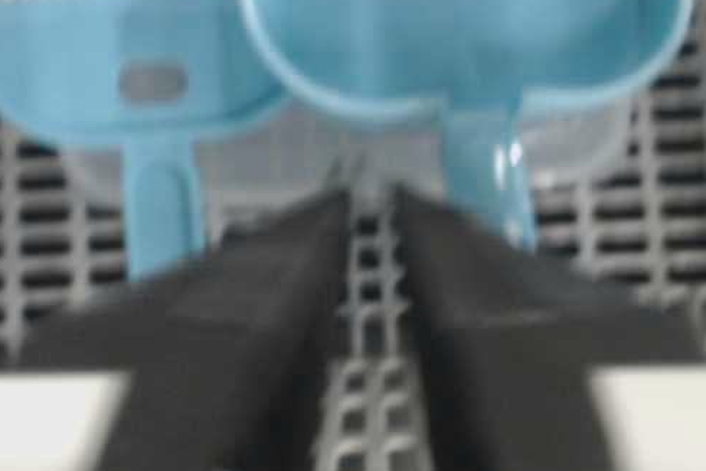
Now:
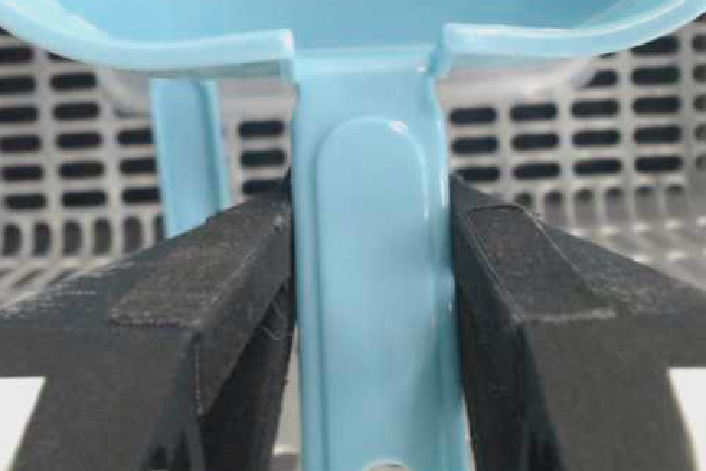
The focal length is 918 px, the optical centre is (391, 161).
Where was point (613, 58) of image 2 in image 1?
[636, 156]
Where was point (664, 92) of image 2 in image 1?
[695, 194]
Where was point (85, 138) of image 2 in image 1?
[53, 243]
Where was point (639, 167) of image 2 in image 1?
[671, 276]
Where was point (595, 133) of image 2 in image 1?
[621, 238]
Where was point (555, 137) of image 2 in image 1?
[577, 242]
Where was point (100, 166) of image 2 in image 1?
[68, 273]
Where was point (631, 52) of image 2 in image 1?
[655, 149]
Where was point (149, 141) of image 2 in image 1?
[121, 245]
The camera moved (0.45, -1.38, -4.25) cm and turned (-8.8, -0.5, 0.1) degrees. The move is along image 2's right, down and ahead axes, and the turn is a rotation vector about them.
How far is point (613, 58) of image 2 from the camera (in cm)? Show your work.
In image 1: (636, 156)
Lens distortion: small
Corrected for the turn = (636, 156) rotated by (8.8, 0.5, -0.1) degrees = (648, 13)
Parallax in y = 13 − 58 = -45 px
Pixels from centre = 13 − 161 = -148 px
Depth = (focal length × move down − pixels from centre × move ahead) / parallax = (918 × (-1.38) − (-148) × (-4.25)) / (-45) = (-1266.84 − 629) / (-45) = -1895.84 / (-45) = 42.1 cm
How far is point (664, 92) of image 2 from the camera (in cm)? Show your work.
In image 1: (695, 194)
Lens distortion: small
Corrected for the turn = (695, 194) rotated by (8.8, 0.5, -0.1) degrees = (706, 52)
Parallax in x = 706 − 664 = 42 px
Pixels from centre = 706 − 391 = 315 px
Depth = (focal length × move right − pixels from centre × move ahead) / parallax = (918 × 0.45 − 315 × (-4.25)) / 42 = (413.1 − (-1338.75)) / 42 = 1751.85 / 42 = 41.7 cm
